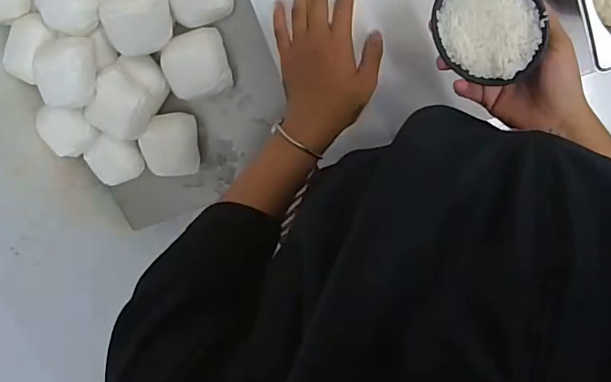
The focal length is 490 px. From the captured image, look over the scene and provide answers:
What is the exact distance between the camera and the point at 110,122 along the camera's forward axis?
0.540 metres

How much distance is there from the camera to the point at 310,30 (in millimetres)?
455

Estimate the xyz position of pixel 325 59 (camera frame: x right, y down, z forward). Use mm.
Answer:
(18, -124, 448)

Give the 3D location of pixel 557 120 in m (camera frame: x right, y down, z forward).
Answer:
(0.207, -0.058, 0.358)

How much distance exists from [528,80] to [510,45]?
41 millimetres

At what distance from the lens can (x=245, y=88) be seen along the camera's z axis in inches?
22.77

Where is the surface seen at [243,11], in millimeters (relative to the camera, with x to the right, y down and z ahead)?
(-74, -210, 540)

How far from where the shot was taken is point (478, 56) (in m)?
0.365

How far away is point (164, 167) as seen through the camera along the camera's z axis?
1.953ft

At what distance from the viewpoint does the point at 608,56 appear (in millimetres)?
369

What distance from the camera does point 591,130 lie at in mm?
356

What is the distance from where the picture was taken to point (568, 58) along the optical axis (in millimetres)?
345

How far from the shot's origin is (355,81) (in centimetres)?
44.8
